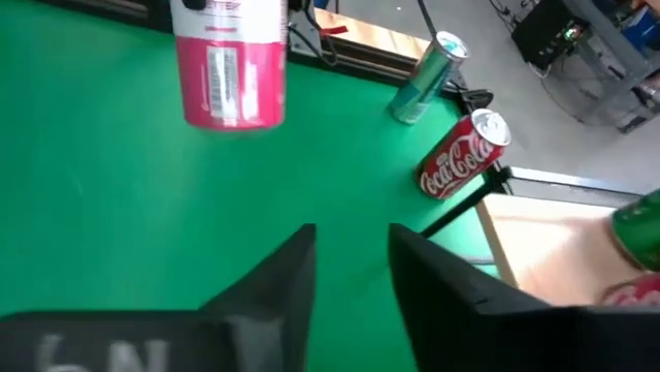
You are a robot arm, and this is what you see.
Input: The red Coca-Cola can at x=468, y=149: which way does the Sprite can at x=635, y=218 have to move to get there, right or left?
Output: left
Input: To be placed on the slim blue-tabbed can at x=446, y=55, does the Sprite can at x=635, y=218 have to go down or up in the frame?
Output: up
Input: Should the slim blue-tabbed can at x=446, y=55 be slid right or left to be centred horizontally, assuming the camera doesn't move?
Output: left
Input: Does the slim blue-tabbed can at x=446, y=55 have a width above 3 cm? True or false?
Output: true
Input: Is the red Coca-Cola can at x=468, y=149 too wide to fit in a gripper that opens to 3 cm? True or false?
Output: true
